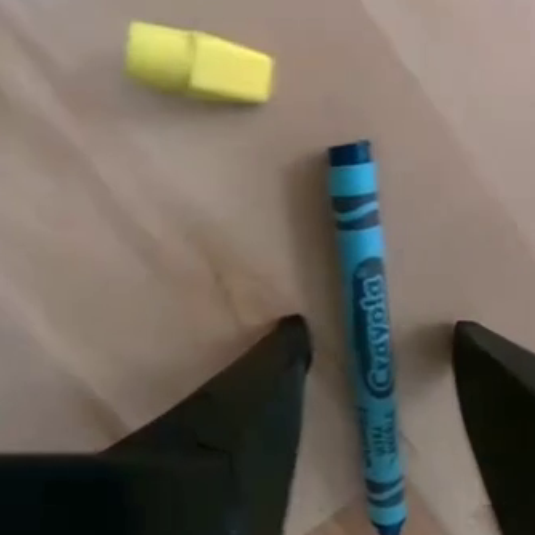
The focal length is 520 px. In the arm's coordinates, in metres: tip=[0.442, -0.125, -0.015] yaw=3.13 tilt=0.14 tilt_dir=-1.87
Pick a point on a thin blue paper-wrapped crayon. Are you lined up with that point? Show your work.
Thin blue paper-wrapped crayon: at (364, 313)
Where the gripper would land: (385, 342)
Gap right in the picture ≈ -0.006 m
Gap up in the picture ≈ 0.013 m
Picture right, in the arm's axes = (cos(yaw), sin(yaw)) = (cos(3.13), sin(3.13)) = (-1.000, 0.012)
Picture up, in the arm's axes = (-sin(yaw), cos(yaw)) = (-0.012, -1.000)
Move = gap right × picture right + gap up × picture up = -0.006 × (-1.000, 0.012) + 0.013 × (-0.012, -1.000) = (0.006, -0.013) m
Goal = tip + move = (0.442, -0.125) + (0.006, -0.013) = (0.448, -0.138) m
Length of the move = √(0.006² + (-0.013)²) = 0.014 m
Lined up (within 0.02 m)? 0.014 < 0.02, so yes
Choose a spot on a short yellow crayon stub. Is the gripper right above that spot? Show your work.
Short yellow crayon stub: at (201, 63)
Where the gripper would land: (385, 342)
Gap right in the picture ≈ -0.031 m
Gap up in the picture ≈ 0.053 m
Picture right, in the arm's axes = (cos(yaw), sin(yaw)) = (cos(3.13), sin(3.13)) = (-1.000, 0.012)
Picture up, in the arm's axes = (-sin(yaw), cos(yaw)) = (-0.012, -1.000)
Move = gap right × picture right + gap up × picture up = -0.031 × (-1.000, 0.012) + 0.053 × (-0.012, -1.000) = (0.030, -0.053) m
Goal = tip + move = (0.442, -0.125) + (0.030, -0.053) = (0.472, -0.178) m
Length of the move = √(0.030² + (-0.053)²) = 0.061 m
Lined up (within 0.02 m)? 0.061 ≥ 0.02, so no
